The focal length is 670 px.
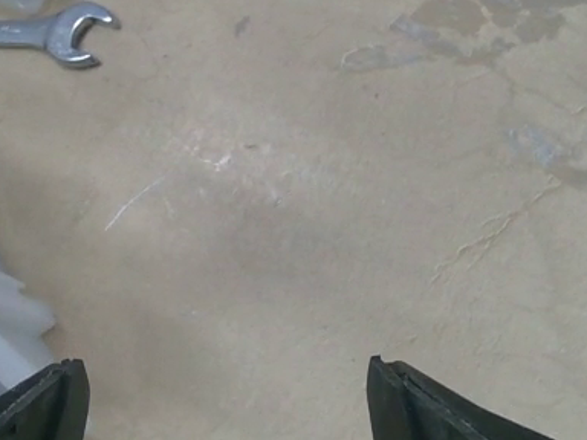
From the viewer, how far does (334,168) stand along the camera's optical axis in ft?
0.93

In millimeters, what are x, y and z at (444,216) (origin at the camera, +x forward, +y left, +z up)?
(268, -59, 1)

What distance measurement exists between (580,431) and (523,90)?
134 mm

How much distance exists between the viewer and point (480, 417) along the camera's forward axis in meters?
0.10

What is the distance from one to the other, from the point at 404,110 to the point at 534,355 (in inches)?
4.37

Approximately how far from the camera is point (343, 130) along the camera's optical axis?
0.29 metres

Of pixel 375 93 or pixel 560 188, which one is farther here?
pixel 375 93

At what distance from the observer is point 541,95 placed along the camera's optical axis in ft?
0.92

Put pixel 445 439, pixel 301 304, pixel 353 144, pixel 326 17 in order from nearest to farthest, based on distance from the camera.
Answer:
pixel 445 439
pixel 301 304
pixel 353 144
pixel 326 17

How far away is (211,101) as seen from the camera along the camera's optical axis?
30.4 centimetres

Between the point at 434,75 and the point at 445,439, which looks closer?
the point at 445,439

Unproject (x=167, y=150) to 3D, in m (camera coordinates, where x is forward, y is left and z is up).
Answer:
(0.298, 0.058, 0.032)

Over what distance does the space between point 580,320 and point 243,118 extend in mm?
158

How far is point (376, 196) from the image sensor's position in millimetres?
276

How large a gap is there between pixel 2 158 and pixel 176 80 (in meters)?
0.09

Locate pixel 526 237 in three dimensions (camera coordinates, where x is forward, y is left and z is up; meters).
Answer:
(0.260, -0.088, -0.007)

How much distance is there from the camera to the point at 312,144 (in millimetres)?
288

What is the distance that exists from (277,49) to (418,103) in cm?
7.0

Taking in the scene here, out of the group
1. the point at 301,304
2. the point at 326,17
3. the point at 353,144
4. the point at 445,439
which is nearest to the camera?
the point at 445,439

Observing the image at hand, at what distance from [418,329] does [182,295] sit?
95mm

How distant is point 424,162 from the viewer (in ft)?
0.91

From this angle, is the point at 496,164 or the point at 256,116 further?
the point at 256,116

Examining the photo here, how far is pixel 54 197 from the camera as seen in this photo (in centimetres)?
29.9
